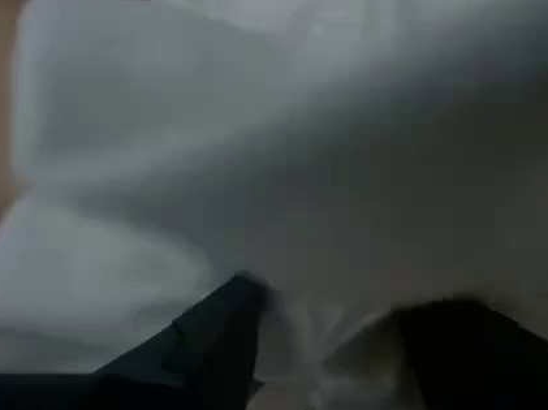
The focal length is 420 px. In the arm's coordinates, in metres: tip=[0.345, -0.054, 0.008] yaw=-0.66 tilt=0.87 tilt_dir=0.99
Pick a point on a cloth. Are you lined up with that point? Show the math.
Cloth: at (324, 336)
Going straight down, the gripper lands at: (328, 285)
Gap right in the picture ≈ -0.002 m
Gap up in the picture ≈ -0.014 m
Picture right, in the arm's axes = (cos(yaw), sin(yaw)) = (cos(-0.66), sin(-0.66)) = (0.790, -0.613)
Picture up, in the arm's axes = (-sin(yaw), cos(yaw)) = (0.613, 0.790)
Move = gap right × picture right + gap up × picture up = -0.002 × (0.790, -0.613) + (-0.014) × (0.613, 0.790) = (-0.010, -0.010) m
New position = tip + move = (0.345, -0.054) + (-0.010, -0.010) = (0.335, -0.064) m
Length of the move = √((-0.010)² + (-0.010)²) = 0.014 m
Lined up (within 0.02 m)? 0.014 < 0.02, so yes
